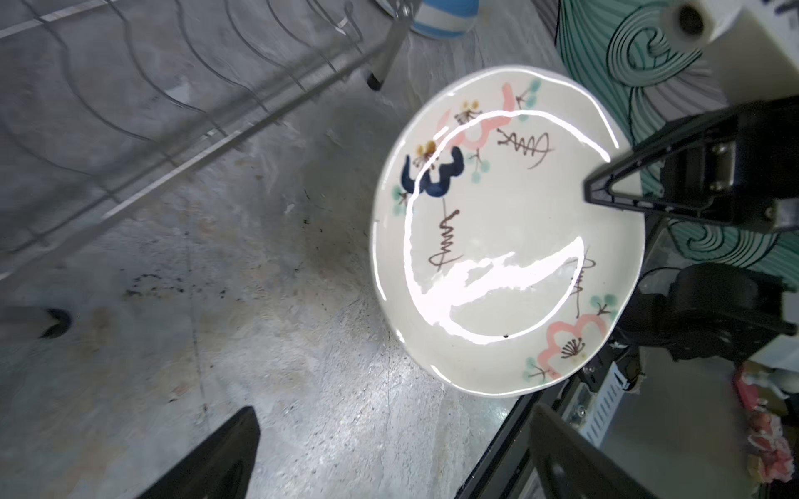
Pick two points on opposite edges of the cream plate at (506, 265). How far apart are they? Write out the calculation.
Physical size ≈ 19.2 cm
Opposite edges: (475, 73), (535, 390)
Apparent size = √((535 − 475)² + (390 − 73)²) = 323 px
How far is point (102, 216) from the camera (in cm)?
18.3
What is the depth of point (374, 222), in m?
0.15
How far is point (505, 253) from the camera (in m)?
0.19
